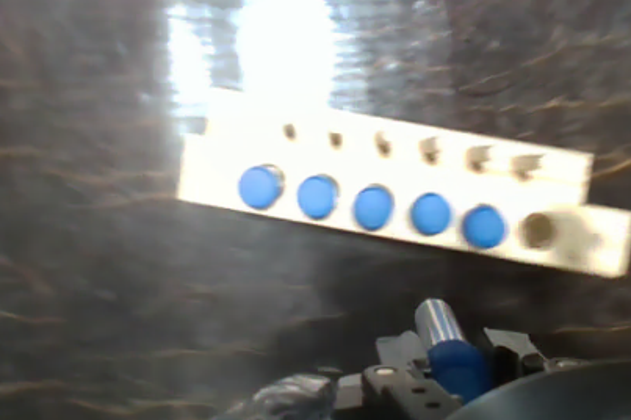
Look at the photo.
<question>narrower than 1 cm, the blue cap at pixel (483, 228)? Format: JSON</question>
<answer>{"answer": false}</answer>
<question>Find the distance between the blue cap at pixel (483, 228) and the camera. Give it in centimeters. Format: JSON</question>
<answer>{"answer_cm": 35.2}</answer>
